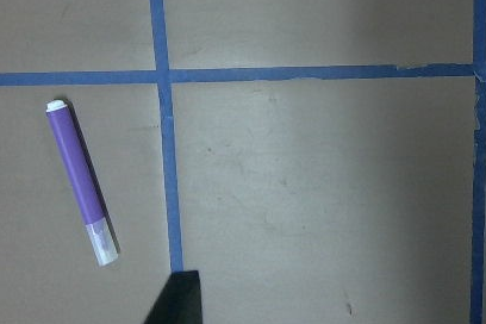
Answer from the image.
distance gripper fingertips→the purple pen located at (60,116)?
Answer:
0.331 m in a straight line.
